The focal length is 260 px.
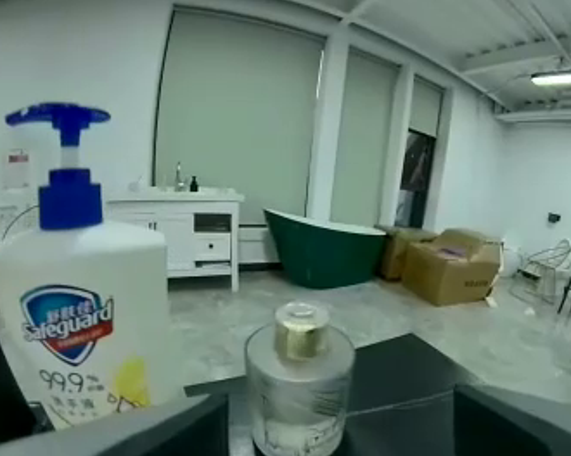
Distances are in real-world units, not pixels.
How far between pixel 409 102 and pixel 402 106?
99mm

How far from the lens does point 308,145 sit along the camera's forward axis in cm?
283.4

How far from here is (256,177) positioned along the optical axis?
8.941 feet

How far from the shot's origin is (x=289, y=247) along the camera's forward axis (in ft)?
7.355

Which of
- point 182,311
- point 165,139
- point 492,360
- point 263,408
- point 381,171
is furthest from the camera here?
point 381,171

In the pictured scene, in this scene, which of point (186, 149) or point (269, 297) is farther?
point (186, 149)

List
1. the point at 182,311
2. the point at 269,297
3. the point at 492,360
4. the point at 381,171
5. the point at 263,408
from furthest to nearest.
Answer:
the point at 381,171
the point at 269,297
the point at 182,311
the point at 492,360
the point at 263,408

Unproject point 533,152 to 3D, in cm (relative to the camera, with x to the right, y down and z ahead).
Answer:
(377.7, -136.9, 297.8)

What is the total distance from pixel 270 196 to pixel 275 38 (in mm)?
1675

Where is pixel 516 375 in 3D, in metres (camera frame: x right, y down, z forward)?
(1.355, 0.856, 1.014)

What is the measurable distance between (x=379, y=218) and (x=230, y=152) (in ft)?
6.404

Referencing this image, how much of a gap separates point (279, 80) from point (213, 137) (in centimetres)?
89.5

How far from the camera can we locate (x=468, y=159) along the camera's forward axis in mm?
3294

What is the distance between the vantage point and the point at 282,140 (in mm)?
2742

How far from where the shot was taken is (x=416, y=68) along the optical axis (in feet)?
9.406

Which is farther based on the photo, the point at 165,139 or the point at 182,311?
the point at 165,139

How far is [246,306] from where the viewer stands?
6.254 ft

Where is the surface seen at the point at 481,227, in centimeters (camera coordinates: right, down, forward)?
(321.2, -11.1, 358.8)

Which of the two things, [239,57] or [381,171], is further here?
[381,171]

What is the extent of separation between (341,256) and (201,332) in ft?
4.367

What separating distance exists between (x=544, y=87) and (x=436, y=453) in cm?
472.8

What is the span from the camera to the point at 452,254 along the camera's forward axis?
2.089m

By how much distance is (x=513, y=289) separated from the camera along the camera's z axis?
2.461 meters
